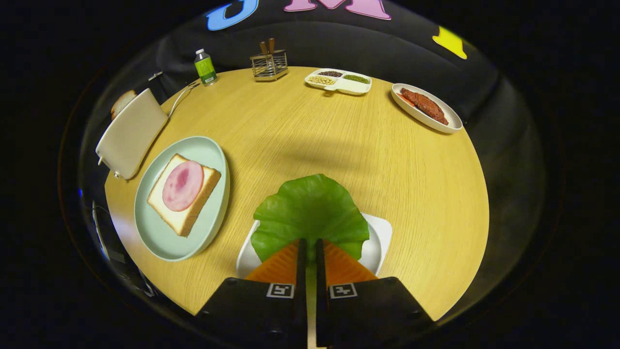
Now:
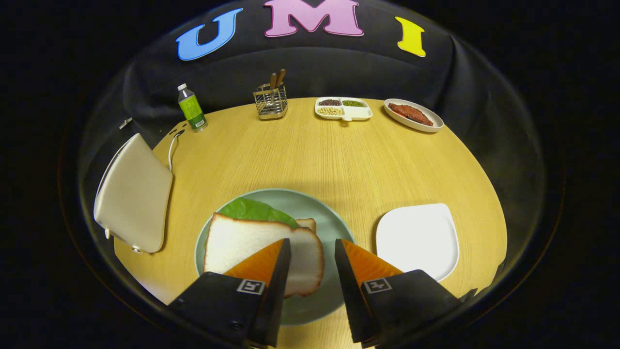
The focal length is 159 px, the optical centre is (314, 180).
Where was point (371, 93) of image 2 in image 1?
[392, 77]
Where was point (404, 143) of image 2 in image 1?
[387, 128]
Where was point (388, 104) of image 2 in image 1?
[400, 89]
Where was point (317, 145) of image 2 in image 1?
[280, 110]
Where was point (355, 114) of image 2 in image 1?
[347, 87]
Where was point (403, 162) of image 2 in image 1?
[365, 148]
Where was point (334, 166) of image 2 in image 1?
[276, 133]
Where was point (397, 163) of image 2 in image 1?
[354, 147]
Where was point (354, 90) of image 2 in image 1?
[373, 71]
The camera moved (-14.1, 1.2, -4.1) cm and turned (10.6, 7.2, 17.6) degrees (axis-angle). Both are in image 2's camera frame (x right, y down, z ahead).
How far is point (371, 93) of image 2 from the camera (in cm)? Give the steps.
Match in image 1: (392, 77)
Lens distortion: too large to triangulate
Estimated depth: about 53.0 cm
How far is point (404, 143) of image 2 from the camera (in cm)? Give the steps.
Match in image 1: (387, 128)
Lens distortion: too large to triangulate
Estimated depth: about 31.4 cm
